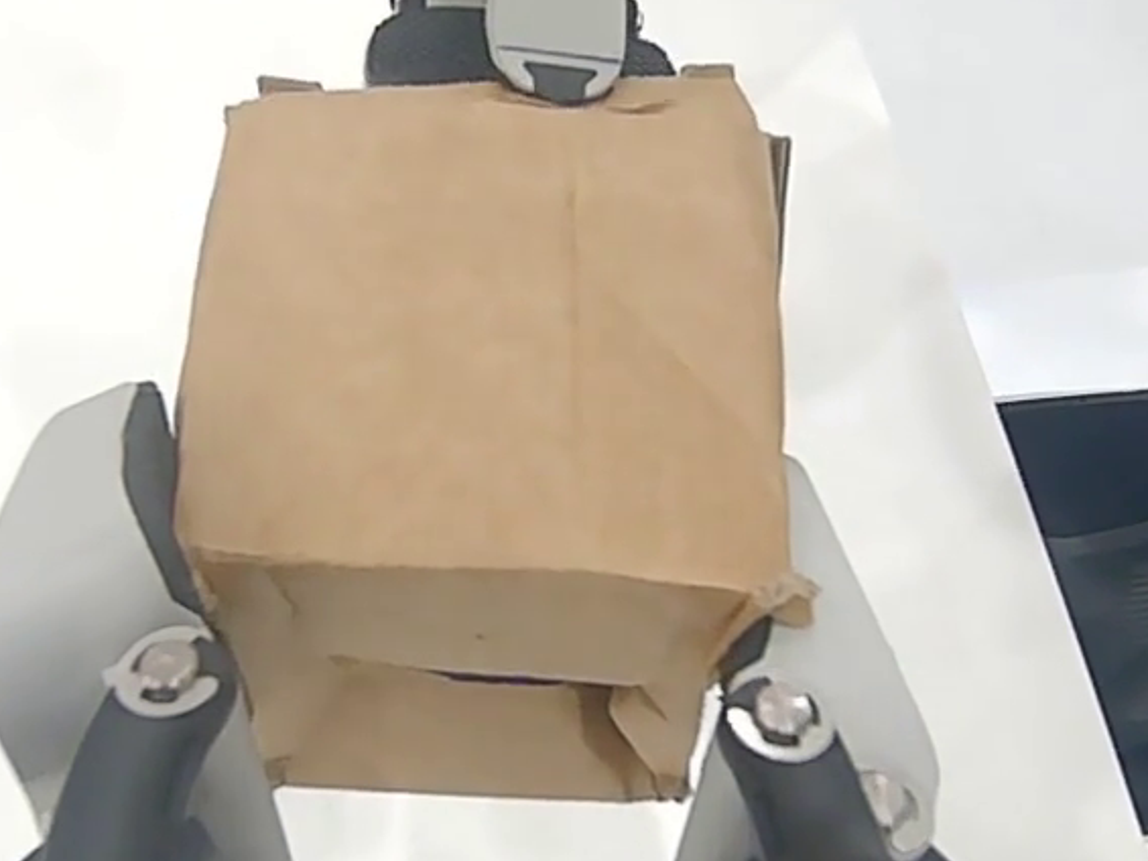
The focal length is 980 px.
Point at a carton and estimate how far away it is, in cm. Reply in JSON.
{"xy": [482, 366], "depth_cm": 11.0}
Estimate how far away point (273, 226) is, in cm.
12.2
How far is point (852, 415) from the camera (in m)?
0.425
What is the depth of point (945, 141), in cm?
133.4
